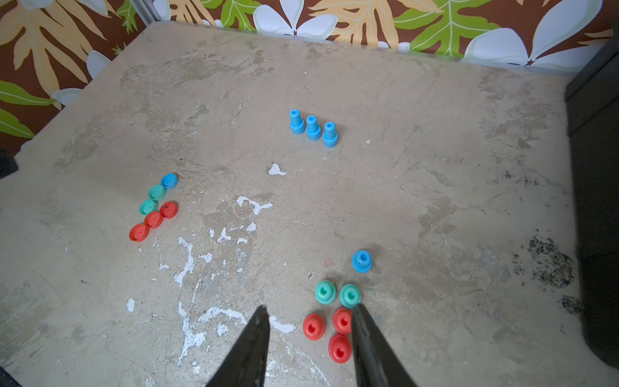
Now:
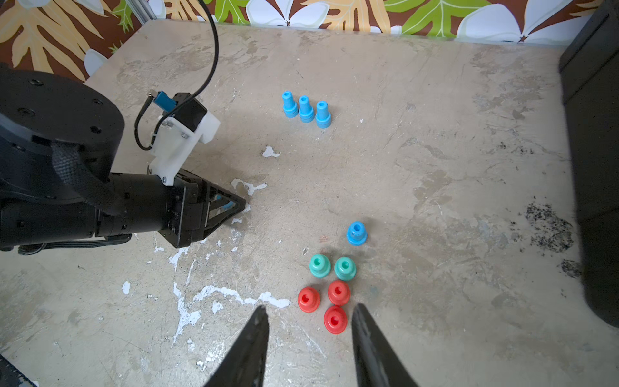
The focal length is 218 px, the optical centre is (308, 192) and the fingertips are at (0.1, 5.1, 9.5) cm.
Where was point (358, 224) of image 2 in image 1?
[364, 254]
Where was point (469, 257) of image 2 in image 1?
[472, 288]
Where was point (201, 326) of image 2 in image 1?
[206, 348]
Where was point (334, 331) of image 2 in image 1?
[339, 360]
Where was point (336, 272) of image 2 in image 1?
[341, 299]
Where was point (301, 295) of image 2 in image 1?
[307, 324]
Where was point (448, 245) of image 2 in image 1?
[452, 275]
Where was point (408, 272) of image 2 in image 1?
[412, 302]
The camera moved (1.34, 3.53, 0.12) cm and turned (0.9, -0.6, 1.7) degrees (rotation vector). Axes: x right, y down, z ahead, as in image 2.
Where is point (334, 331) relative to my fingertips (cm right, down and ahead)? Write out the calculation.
In image 1: (339, 360)
Lens distortion: small, but non-square pixels can throw off triangulation
Depth ≈ 22.7 cm
Right of the camera ≈ 2.7 cm
Down from the camera ≈ 13.5 cm
From the fingertips = (right, down, depth) − fingertips = (2.7, 13.5, 22.7) − (0.1, 5.1, 9.5) = (2.6, 8.4, 13.2) cm
Between the fingers? no
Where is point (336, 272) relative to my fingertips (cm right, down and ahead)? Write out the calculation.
In image 1: (341, 299)
Lens distortion: small
Corrected for the turn = (341, 299) rotated by (-0.9, 0.6, -1.7) degrees = (347, 302)
Disparity in y = 302 − 272 = 30 px
Pixels from centre = 302 − 192 = 110 px
Depth = (focal length × move down − pixels from centre × move ahead) ÷ disparity = (218 × 3.53 − 110 × 0.12) ÷ 30 = (769.54 − 13.2) ÷ 30 = 756.34 ÷ 30 = 25.2 cm
Right of the camera ≈ 3.2 cm
Down from the camera ≈ 8.6 cm
From the fingertips = (right, down, depth) − fingertips = (3.2, 8.6, 25.2) − (0.1, 5.1, 9.5) = (3.1, 3.5, 15.7) cm
Between the fingers? no
